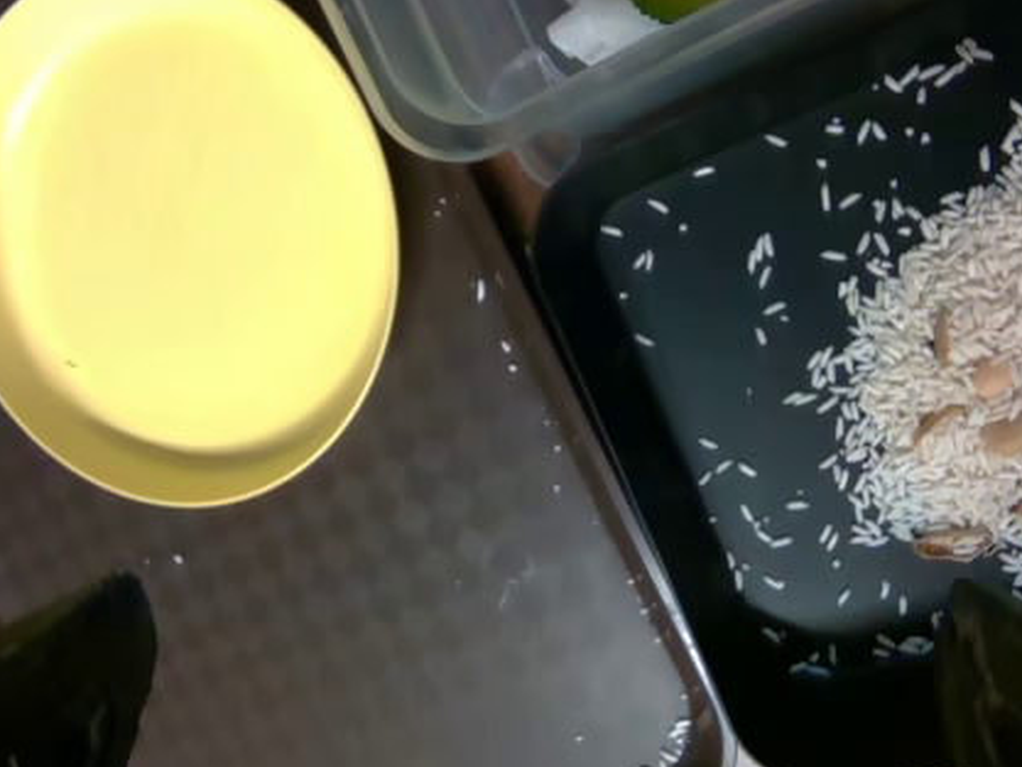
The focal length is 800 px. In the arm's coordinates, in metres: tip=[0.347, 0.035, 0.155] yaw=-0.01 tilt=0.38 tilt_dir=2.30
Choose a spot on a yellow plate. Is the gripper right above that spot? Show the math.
Yellow plate: pixel (167, 246)
Spot straight below the gripper: (670, 392)
Error right in the picture ≈ -0.181 m
Error up in the picture ≈ 0.043 m
Picture right, in the arm's axes = (cos(yaw), sin(yaw)) = (cos(-0.01), sin(-0.01)) = (1.000, -0.010)
Picture up, in the arm's axes = (-sin(yaw), cos(yaw)) = (0.010, 1.000)
Move = error right * picture right + error up * picture up = -0.181 * (1.000, -0.010) + 0.043 * (0.010, 1.000) = (-0.181, 0.045) m
Target = tip + move = (0.347, 0.035) + (-0.181, 0.045) = (0.166, 0.080) m
Distance to move = sqrt((-0.181)^2 + 0.045^2) = 0.187 m
Lined up (within 0.02 m)? 0.187 >= 0.02, so no
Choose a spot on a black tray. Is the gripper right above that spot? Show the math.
Black tray: pixel (839, 733)
Spot straight below the gripper: (670, 392)
Error right in the picture ≈ 0.057 m
Error up in the picture ≈ -0.104 m
Picture right, in the arm's axes = (cos(yaw), sin(yaw)) = (cos(-0.01), sin(-0.01)) = (1.000, -0.010)
Picture up, in the arm's axes = (-sin(yaw), cos(yaw)) = (0.010, 1.000)
Move = error right * picture right + error up * picture up = 0.057 * (1.000, -0.010) + (-0.104) * (0.010, 1.000) = (0.056, -0.105) m
Target = tip + move = (0.347, 0.035) + (0.056, -0.105) = (0.403, -0.070) m
Distance to move = sqrt(0.056^2 + (-0.105)^2) = 0.119 m
Lined up (within 0.02 m)? 0.119 >= 0.02, so no
